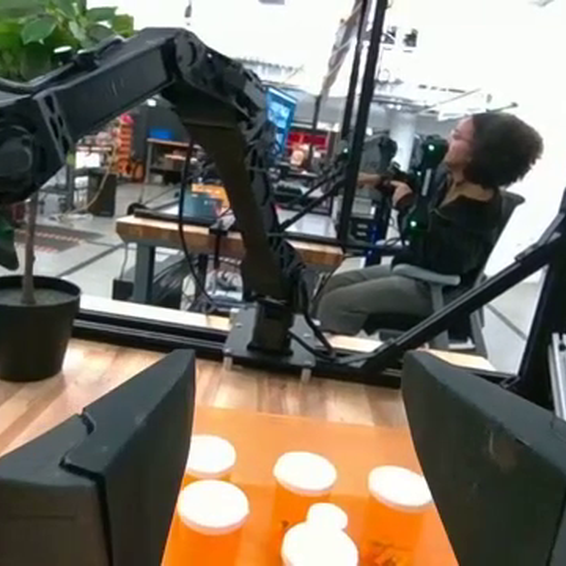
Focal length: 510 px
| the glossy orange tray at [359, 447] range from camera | 18.7 inches |
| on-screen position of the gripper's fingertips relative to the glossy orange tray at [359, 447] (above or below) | above |
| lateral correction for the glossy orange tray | right |
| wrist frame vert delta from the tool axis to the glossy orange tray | 9.8 inches down |
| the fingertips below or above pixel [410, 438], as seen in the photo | above |
